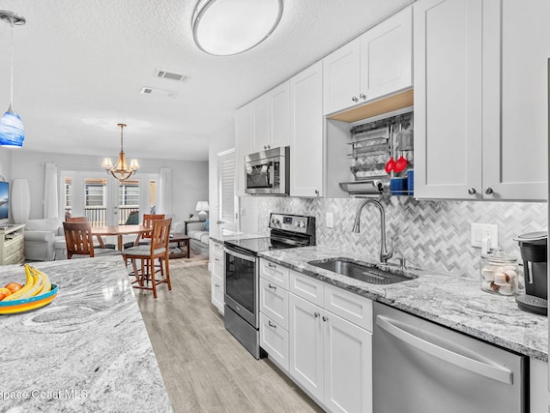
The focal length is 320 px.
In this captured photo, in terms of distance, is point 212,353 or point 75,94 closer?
point 212,353

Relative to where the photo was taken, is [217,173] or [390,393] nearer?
[390,393]

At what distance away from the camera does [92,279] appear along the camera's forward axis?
69.3 inches

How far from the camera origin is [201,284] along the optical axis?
474 centimetres

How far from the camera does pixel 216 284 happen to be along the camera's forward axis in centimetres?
359

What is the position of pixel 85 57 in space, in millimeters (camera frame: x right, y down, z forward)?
(-1459, -1146, 2385)

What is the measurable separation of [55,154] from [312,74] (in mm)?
7250

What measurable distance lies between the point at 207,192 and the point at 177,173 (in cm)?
100

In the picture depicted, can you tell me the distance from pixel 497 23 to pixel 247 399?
7.99 ft

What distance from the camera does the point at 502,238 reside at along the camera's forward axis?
1.61 metres

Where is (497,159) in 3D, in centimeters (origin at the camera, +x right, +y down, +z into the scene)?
(94, -20, 136)

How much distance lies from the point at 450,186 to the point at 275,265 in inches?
49.7

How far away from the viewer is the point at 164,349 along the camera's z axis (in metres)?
2.74

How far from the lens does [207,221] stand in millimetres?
7933

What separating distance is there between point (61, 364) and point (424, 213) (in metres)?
1.93

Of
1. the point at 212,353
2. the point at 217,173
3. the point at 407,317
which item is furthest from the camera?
the point at 217,173

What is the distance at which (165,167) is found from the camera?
335 inches

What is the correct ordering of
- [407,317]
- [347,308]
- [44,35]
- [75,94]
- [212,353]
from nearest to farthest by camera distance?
[407,317], [347,308], [44,35], [212,353], [75,94]

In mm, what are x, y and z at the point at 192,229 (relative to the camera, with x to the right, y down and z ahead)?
(-2054, 578, 7813)

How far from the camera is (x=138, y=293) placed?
14.2 ft

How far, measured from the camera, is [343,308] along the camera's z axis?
172 centimetres

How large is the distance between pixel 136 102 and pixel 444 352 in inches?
143

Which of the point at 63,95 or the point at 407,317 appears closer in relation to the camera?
the point at 407,317
